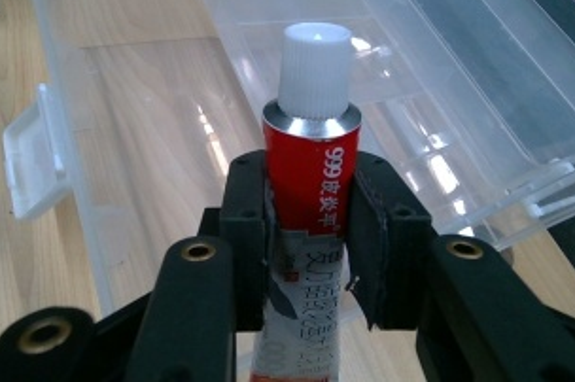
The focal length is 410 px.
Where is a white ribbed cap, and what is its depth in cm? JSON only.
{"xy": [313, 69], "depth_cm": 8.1}
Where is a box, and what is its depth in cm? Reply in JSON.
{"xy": [156, 99], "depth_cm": 38.3}
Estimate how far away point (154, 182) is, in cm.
34.1
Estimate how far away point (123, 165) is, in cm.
34.1
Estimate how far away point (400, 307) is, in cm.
7.7
